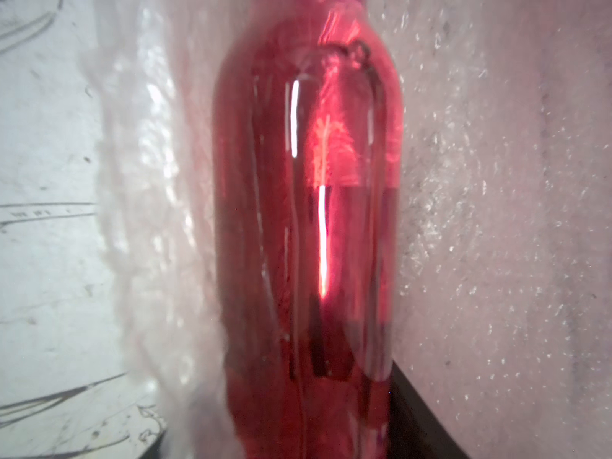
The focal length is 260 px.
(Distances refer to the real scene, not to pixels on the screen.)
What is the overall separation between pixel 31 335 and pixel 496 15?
234 mm

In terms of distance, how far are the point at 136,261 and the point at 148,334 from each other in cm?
2.6

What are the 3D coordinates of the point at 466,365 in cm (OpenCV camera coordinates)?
(8.9, 7.0, 14.5)

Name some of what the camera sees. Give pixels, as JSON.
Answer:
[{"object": "bottle", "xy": [311, 238]}]

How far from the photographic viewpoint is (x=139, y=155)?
88 millimetres

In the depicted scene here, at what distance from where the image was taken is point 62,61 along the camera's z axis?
0.079 metres

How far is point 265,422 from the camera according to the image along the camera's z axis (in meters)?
0.074

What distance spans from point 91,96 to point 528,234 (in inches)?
8.47

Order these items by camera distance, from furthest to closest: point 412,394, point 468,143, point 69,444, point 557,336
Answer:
point 557,336 → point 468,143 → point 69,444 → point 412,394

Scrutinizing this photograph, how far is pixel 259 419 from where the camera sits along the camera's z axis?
7.7 centimetres

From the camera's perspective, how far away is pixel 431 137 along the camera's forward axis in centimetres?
12.4

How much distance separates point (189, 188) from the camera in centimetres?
9.4

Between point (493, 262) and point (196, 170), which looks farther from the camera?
point (493, 262)

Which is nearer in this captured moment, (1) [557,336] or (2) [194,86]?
(2) [194,86]

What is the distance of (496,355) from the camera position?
0.499 feet

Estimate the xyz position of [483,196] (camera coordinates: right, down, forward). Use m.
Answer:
(0.094, -0.017, 0.138)

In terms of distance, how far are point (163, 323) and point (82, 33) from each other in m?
0.094

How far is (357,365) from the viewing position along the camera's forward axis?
0.092 metres
